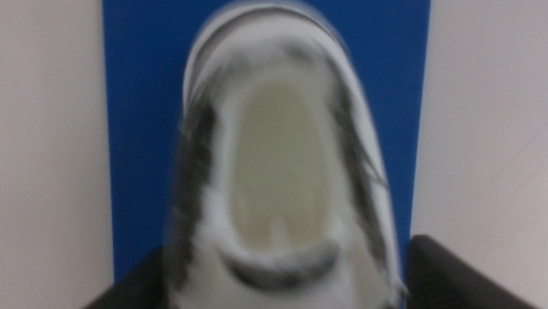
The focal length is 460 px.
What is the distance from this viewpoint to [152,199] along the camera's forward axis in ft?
0.47

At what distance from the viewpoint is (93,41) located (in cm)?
13.7

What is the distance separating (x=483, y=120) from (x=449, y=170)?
0.063 ft

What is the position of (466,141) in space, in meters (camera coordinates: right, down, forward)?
(0.062, -0.004, 0.145)

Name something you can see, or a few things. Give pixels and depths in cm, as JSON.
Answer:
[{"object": "mat", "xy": [140, 110], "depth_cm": 14.0}]

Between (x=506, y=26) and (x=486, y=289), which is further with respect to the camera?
(x=506, y=26)

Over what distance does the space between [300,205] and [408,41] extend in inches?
2.64

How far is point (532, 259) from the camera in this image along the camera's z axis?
0.15 meters

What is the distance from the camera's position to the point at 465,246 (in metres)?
0.15

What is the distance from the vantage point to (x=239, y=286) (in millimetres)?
92

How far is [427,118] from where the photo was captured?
0.472 feet

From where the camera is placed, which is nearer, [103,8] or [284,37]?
[284,37]

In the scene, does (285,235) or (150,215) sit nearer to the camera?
(285,235)

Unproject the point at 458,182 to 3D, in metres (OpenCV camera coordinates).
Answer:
(0.060, 0.009, 0.147)

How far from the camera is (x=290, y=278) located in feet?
0.30

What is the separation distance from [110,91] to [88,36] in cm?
1.7

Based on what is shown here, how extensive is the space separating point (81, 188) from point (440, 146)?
0.371ft

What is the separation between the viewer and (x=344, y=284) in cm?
9.7
